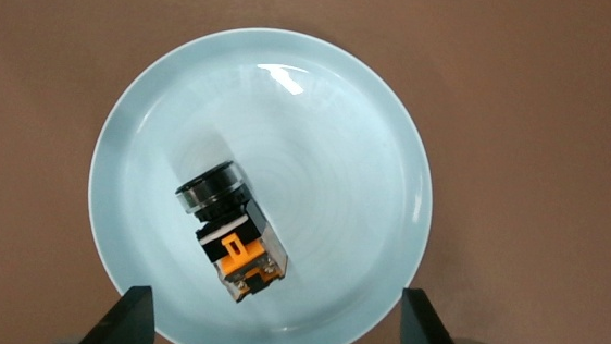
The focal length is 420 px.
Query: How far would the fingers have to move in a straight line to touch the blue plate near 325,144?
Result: My estimate: 0.102 metres.
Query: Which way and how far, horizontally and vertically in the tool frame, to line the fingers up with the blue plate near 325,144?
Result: Go 0.023 metres to the right and 0.060 metres up.
